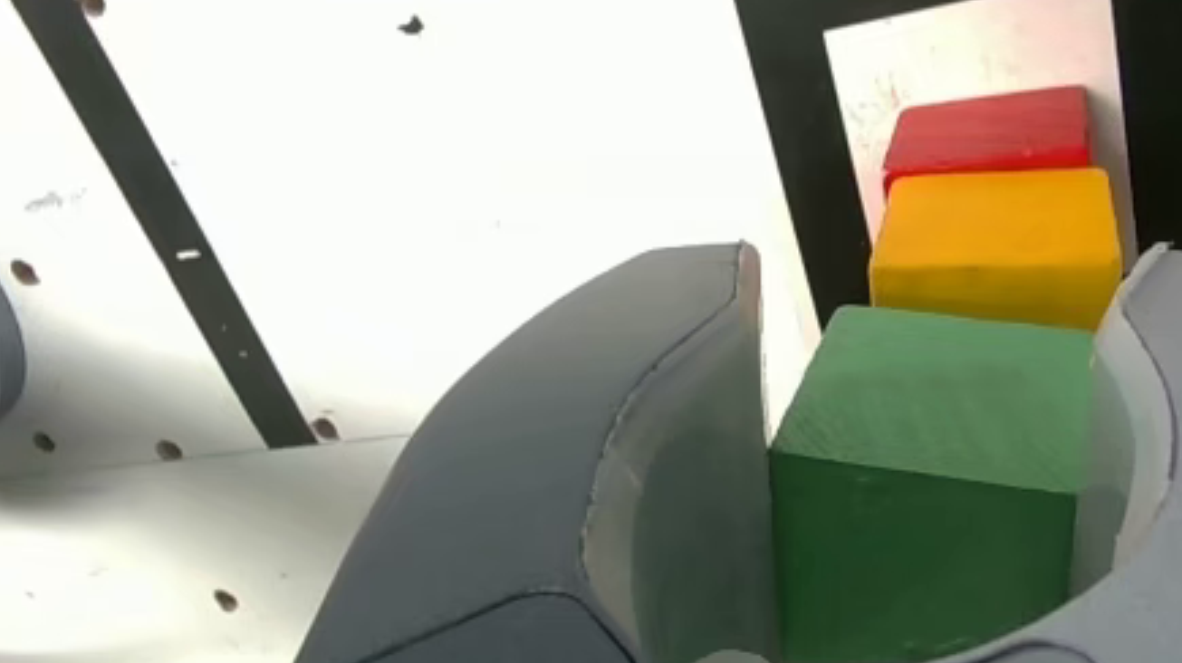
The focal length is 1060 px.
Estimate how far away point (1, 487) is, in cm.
38.0
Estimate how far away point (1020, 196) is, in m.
0.19
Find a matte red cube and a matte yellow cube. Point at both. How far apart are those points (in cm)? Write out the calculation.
Matte red cube: at (1017, 131), depth ≈ 21.3 cm
Matte yellow cube: at (1017, 248), depth ≈ 17.4 cm
Difference across the image ≈ 2.9 cm
Depth difference = 21.3 − 17.4 = 3.9 cm
Straight-line distance = √(difference across the image² + depth difference²) = √(2.9² + 3.9²) = 4.9 cm
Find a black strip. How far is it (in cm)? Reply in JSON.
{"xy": [44, 4], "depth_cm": 27.5}
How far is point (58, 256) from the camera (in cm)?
31.8
